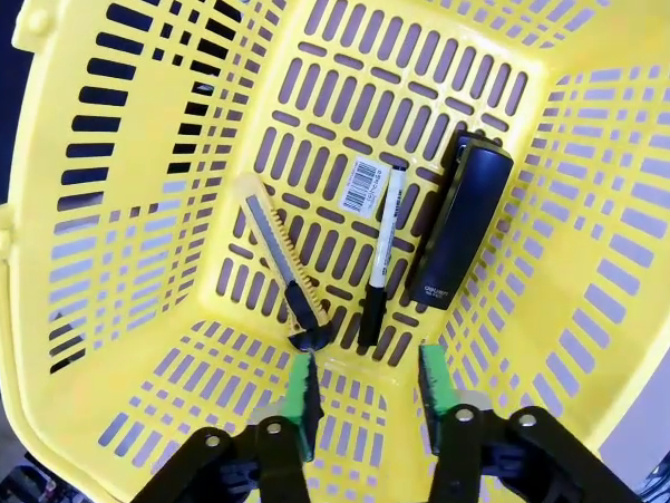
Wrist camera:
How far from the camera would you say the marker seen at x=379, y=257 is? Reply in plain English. In this image, the depth of the marker seen at x=379, y=257 is roughly 11.0 inches.
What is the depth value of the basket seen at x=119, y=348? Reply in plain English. Relative to the camera, the basket seen at x=119, y=348 sits at a depth of 9.1 inches.
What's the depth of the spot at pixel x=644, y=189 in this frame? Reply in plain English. The image puts the spot at pixel x=644, y=189 at a depth of 5.1 inches.
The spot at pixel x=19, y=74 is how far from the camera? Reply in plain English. Along the camera's viewing axis, the spot at pixel x=19, y=74 is 8.1 inches out.
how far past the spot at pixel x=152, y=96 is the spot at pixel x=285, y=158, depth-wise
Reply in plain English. The depth gap between the spot at pixel x=152, y=96 and the farther spot at pixel x=285, y=158 is 4.4 inches.
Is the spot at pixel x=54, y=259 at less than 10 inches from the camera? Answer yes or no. Yes.
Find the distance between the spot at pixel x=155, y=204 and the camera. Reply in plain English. Relative to the camera, the spot at pixel x=155, y=204 sits at a depth of 8.5 inches.
